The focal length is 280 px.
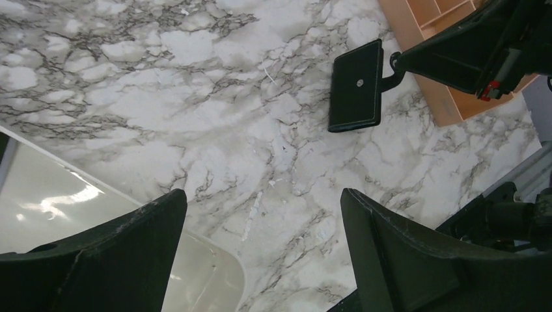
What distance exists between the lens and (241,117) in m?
0.334

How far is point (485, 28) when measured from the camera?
0.232 m

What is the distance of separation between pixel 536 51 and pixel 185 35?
32.6cm

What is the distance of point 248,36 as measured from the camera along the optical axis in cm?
35.2

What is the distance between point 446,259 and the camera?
0.198ft

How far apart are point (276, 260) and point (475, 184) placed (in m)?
0.401

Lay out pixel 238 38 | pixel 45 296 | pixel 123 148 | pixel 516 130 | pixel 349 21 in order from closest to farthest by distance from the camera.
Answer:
pixel 45 296 < pixel 123 148 < pixel 238 38 < pixel 349 21 < pixel 516 130

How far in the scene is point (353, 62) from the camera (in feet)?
1.150

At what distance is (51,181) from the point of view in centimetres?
25.0

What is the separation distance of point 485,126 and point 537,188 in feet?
0.635

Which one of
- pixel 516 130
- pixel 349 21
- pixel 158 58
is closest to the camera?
pixel 158 58

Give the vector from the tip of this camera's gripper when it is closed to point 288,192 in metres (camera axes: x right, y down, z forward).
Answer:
(0.019, 0.021, 0.199)

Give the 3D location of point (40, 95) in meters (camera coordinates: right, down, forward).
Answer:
(-0.220, -0.059, 0.257)

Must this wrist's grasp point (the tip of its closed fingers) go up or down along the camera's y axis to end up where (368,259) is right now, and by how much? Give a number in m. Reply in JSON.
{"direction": "down", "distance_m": 0.020}

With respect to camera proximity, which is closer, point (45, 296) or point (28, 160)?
point (45, 296)

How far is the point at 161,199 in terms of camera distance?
4.81 inches

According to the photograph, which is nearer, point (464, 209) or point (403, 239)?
point (403, 239)

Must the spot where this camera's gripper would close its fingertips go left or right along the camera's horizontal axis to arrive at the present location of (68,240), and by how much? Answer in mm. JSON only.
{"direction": "left", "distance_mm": 54}

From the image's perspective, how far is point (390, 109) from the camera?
436 mm

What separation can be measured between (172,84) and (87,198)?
0.464ft

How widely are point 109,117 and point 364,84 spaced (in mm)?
277

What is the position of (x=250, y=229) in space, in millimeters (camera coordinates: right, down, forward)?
(-32, 81, 323)

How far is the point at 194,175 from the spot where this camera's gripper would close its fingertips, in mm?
177

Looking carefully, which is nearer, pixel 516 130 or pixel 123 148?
pixel 123 148

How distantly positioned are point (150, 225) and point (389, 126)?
400mm

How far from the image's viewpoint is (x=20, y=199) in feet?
0.789

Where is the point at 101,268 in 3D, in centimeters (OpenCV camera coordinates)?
(-4.8, 2.9, 7.5)
